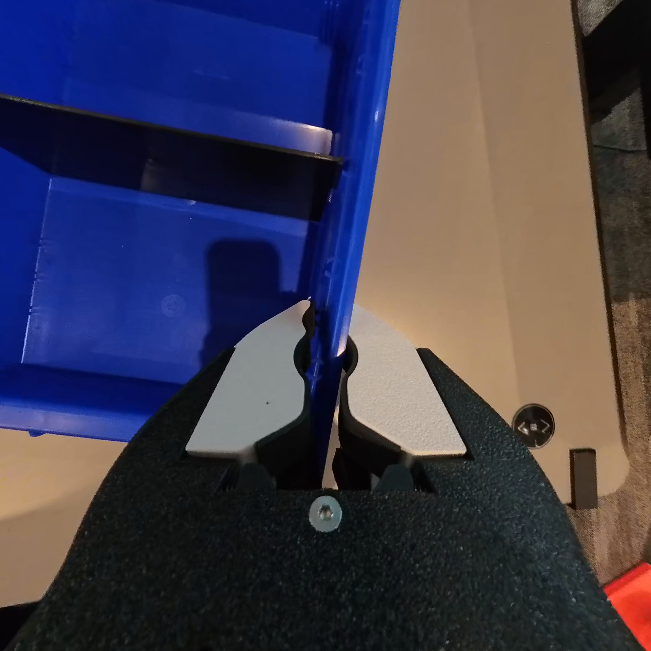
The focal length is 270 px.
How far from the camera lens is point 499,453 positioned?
6.2 cm

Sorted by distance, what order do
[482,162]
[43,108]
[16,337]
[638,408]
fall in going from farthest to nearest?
1. [638,408]
2. [482,162]
3. [16,337]
4. [43,108]

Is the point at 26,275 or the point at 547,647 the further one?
the point at 26,275

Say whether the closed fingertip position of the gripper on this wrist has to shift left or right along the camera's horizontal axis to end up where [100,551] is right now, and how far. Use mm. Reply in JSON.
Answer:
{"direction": "left", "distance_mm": 39}

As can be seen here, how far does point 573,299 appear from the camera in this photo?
214 mm

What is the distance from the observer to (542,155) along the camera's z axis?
0.694 ft

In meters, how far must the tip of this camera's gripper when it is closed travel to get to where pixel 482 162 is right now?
0.178

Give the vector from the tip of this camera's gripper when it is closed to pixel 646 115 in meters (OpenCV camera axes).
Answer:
(0.248, -0.152, 0.069)

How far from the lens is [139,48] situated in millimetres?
184

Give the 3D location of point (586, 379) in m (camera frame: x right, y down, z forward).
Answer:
(0.205, 0.043, 0.215)

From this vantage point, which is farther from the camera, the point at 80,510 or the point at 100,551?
the point at 80,510

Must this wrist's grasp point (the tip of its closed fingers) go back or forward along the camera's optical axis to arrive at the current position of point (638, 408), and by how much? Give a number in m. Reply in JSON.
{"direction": "forward", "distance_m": 0.818}

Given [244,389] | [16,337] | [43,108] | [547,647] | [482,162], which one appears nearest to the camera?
[547,647]

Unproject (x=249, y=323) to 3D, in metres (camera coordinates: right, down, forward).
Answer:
(-0.054, -0.002, 0.192)

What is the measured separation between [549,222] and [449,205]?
0.081m

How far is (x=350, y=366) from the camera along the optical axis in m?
0.096

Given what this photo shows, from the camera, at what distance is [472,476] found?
0.189 ft

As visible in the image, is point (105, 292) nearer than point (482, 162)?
Yes

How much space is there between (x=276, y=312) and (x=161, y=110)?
15.7 cm

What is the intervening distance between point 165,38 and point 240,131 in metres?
0.078

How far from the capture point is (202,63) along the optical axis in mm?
187

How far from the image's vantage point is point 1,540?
7.32 inches

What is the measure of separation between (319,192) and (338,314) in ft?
0.281

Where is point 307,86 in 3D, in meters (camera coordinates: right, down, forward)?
(-0.013, -0.168, 0.192)

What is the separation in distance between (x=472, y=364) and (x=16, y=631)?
0.389 meters

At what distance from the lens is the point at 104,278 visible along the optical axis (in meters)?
0.185
